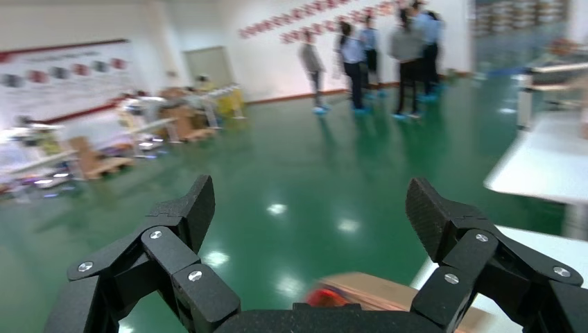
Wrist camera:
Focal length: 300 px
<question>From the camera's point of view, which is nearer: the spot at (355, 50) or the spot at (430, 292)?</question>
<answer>the spot at (430, 292)</answer>
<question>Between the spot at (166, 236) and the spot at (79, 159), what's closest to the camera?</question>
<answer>the spot at (166, 236)</answer>
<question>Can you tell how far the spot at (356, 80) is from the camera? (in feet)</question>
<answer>15.9ft</answer>
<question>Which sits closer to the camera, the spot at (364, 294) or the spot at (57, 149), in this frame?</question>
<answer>the spot at (364, 294)</answer>
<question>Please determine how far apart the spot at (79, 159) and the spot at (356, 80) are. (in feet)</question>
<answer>15.7ft</answer>
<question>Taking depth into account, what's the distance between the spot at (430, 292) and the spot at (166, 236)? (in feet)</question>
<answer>0.3ft</answer>
